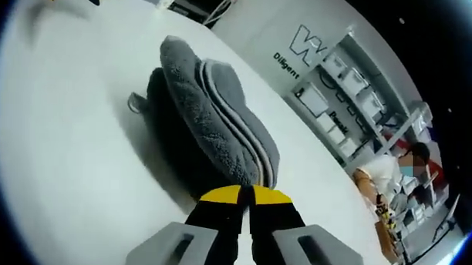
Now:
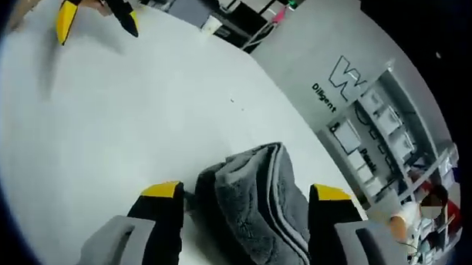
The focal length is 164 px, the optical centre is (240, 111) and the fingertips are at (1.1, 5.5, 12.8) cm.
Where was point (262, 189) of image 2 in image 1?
[197, 64]
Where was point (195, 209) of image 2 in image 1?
[147, 113]
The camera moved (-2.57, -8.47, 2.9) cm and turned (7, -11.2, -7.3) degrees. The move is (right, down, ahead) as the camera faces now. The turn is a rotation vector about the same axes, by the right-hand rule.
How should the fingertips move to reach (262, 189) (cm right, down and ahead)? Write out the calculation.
In image 1: (197, 64)
Lens distortion: too large to triangulate
Depth by eye: about 13.3 cm
Right of the camera: about 1.9 cm
Down from the camera: about 6.9 cm
Offset = (right, down, depth) - fingertips = (1.9, 6.9, 13.3) - (1.1, 5.5, 12.8) = (0.8, 1.4, 0.5) cm
Between the fingers? maybe
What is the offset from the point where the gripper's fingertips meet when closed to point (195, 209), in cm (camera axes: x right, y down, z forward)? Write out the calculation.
In image 1: (147, 113)
Lens distortion: too large to triangulate
Depth by eye: about 15.5 cm
Right of the camera: about -5.1 cm
Down from the camera: about 11.0 cm
Offset = (right, down, depth) - fingertips = (-5.1, 11.0, 15.5) - (1.1, 5.5, 12.8) = (-6.2, 5.5, 2.7) cm
Between the fingers? no
